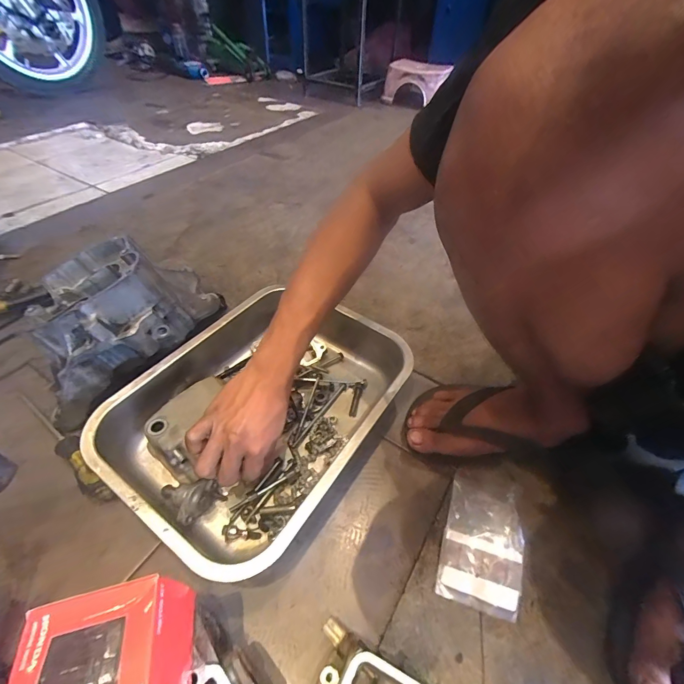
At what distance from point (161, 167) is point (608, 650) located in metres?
1.463

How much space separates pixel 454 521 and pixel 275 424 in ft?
0.706

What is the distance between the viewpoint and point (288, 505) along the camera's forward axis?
0.399 m

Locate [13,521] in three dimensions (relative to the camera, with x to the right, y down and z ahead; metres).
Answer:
(-0.361, 0.197, 0.390)

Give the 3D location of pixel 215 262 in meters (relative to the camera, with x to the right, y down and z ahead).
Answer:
(-0.260, -0.164, 0.731)

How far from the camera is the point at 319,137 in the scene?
1.300m

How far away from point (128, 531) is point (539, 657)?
1.388ft

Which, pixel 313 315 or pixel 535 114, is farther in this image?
pixel 313 315

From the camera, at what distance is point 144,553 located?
36.8 centimetres

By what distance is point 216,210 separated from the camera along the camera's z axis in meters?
0.887

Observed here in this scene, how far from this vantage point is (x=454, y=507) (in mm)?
383

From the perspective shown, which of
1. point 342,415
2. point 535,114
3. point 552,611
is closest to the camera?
point 535,114

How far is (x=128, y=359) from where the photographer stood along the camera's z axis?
474 mm

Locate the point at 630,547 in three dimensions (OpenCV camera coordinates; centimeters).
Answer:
(31.7, 22.6, 39.0)

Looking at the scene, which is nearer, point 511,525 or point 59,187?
point 511,525

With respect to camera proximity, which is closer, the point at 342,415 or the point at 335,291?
the point at 335,291

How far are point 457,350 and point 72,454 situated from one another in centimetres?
54.2

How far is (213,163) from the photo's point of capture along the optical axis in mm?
1159

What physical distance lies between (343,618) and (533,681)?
172 mm

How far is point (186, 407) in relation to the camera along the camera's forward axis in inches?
16.73

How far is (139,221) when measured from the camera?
84.9 centimetres

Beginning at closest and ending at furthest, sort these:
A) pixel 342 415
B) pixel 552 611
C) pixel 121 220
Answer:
1. pixel 552 611
2. pixel 342 415
3. pixel 121 220

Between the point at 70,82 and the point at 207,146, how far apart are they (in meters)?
1.436
